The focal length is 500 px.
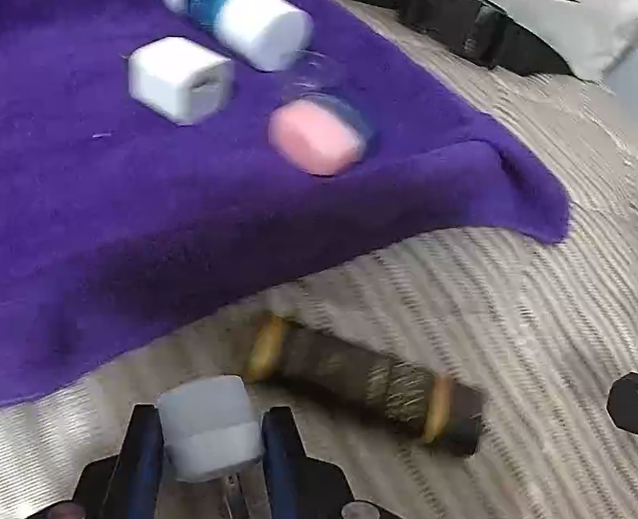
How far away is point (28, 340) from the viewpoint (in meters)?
0.099

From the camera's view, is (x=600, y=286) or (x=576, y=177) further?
(x=576, y=177)

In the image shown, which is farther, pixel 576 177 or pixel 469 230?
pixel 576 177

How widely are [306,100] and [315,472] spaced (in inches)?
5.81

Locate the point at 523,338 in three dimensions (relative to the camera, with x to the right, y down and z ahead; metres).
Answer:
(0.081, 0.029, 0.179)

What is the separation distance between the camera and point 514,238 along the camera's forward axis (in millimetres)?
211

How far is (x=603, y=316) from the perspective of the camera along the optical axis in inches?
7.90

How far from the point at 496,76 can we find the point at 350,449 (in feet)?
0.932

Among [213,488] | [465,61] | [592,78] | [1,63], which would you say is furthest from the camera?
[592,78]

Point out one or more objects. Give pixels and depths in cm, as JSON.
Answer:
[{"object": "purple towel", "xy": [26, 220], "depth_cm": 14.6}, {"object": "grey charger plug", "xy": [207, 433], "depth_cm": 10.4}, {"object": "white charger", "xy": [180, 81], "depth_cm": 17.5}, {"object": "dark tube", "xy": [367, 385], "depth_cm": 13.7}]

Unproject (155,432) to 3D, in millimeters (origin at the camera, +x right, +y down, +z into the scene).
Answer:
(-36, 39, 100)

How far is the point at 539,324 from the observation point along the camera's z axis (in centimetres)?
18.6

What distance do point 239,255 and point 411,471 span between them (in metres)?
0.081

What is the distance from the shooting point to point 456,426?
138 millimetres

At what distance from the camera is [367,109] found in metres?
0.227

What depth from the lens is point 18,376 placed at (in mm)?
106

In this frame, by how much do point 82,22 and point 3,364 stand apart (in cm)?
20.6

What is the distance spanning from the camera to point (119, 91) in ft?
0.649
